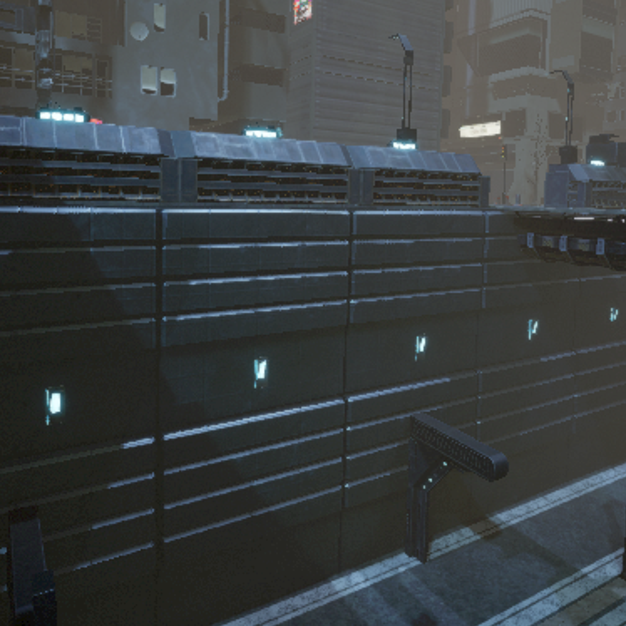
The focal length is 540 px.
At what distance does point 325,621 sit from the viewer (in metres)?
17.3

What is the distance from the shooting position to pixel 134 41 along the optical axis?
76.5ft

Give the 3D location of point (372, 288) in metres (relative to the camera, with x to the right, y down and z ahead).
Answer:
(1.90, -0.89, 17.42)

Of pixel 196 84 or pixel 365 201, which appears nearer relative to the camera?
pixel 365 201

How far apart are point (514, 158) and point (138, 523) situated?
153ft

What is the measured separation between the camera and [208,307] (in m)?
14.6

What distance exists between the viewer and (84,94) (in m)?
23.6

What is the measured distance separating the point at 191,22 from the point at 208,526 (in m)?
22.0

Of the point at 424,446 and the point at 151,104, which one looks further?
the point at 151,104

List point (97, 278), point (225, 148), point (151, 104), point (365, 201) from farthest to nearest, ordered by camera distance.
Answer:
point (151, 104) > point (365, 201) > point (225, 148) > point (97, 278)

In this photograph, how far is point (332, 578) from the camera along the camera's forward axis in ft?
62.5

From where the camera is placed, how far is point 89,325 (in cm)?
1316

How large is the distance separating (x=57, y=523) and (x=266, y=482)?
18.5 ft

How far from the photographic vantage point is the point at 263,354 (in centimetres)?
1606

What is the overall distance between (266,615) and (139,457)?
6.63 m

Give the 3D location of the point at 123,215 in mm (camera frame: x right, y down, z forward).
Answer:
(-4714, -2469, 12923)

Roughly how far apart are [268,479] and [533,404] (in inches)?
481

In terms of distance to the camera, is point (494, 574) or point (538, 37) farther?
point (538, 37)

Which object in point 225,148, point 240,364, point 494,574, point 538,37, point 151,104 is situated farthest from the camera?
point 538,37

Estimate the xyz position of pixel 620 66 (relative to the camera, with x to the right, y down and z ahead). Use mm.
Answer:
(35695, -28812, 59226)

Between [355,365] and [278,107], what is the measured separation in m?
18.0

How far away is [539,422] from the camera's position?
23266mm

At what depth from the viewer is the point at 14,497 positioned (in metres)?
13.1
